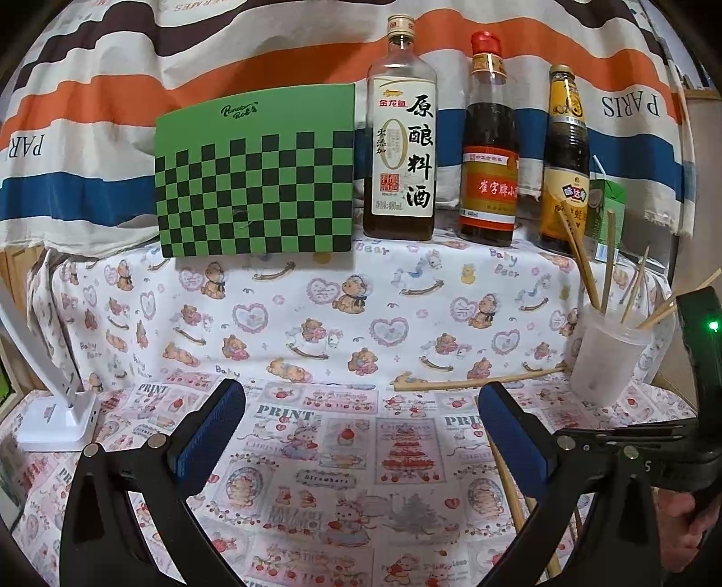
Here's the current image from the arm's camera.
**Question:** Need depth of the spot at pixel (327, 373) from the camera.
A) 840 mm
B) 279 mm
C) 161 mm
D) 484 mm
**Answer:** B

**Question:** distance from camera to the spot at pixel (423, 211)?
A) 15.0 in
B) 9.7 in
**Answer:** B

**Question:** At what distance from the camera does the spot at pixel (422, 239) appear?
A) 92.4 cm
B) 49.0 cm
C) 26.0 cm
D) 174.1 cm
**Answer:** C

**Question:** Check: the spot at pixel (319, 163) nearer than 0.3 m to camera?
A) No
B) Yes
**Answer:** B

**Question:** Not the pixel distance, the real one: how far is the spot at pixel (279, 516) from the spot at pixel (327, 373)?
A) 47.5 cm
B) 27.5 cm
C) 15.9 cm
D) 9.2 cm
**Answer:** C

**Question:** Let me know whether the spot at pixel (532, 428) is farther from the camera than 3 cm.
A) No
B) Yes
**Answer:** B

